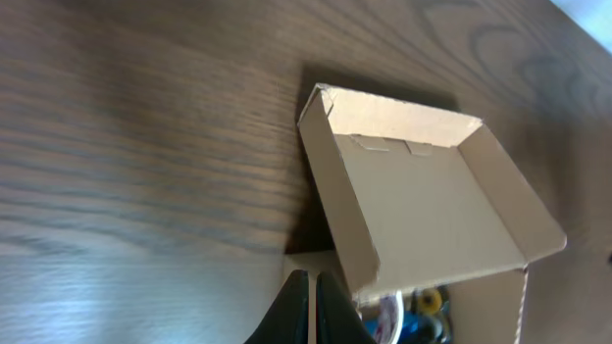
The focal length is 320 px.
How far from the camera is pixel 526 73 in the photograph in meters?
0.421

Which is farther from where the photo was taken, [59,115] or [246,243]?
[246,243]

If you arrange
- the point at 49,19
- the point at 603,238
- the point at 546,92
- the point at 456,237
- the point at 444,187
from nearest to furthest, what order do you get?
the point at 49,19 < the point at 456,237 < the point at 444,187 < the point at 546,92 < the point at 603,238

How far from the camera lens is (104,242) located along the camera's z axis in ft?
0.668

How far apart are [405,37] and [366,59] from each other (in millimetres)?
55

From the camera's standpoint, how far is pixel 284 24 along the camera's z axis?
0.815 feet

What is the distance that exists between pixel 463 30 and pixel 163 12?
309 millimetres

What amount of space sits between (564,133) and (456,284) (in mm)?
348

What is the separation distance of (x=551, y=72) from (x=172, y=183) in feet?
1.737

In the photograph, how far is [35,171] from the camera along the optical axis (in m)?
0.184

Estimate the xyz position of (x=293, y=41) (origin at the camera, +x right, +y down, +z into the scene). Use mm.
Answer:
(-10, -104, 254)

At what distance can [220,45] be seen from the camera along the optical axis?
227 mm

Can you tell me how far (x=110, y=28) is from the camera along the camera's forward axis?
0.194 m

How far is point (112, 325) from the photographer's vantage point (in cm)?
21.1

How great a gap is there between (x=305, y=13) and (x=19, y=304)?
0.897 feet

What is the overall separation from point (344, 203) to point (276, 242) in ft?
0.295

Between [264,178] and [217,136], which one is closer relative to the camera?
[217,136]

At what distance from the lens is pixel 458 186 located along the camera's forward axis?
295 millimetres

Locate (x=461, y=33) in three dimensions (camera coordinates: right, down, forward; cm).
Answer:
(17.2, -15.3, 35.0)

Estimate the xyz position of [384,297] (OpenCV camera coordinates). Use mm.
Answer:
(74, 118, 295)

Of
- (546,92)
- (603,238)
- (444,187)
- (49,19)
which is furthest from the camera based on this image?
(603,238)

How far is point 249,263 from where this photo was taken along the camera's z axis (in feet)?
0.834

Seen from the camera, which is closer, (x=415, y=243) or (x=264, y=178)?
(x=415, y=243)
